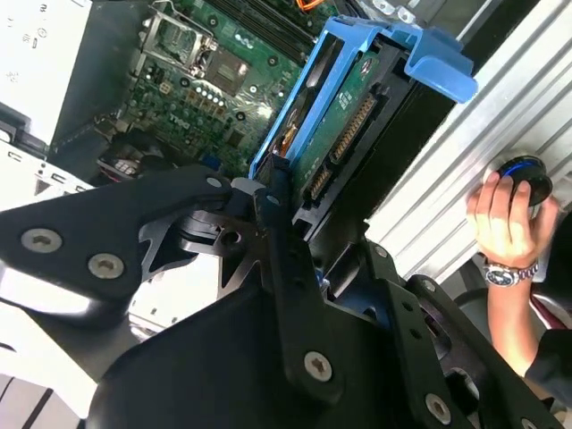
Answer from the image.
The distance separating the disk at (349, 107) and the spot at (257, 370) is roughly 3.5 in.
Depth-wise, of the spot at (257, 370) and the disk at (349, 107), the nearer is the spot at (257, 370).
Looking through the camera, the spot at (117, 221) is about 3.1 in away.
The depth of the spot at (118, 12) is 11.7 in.
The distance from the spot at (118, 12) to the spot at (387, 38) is 10.9 in.
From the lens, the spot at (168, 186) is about 3.8 in away.
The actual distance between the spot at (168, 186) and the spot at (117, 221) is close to 0.9 in.
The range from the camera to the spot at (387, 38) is 4.5 in.
